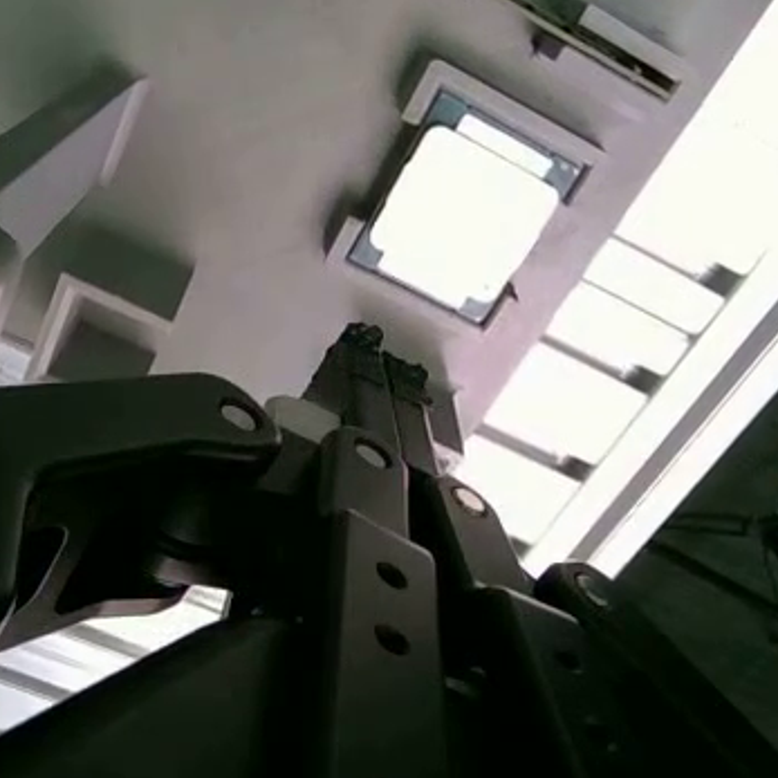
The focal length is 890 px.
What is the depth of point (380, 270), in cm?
26.2
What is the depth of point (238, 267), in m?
0.277
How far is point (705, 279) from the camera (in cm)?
28.2
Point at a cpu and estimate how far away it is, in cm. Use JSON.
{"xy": [460, 211], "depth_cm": 25.0}
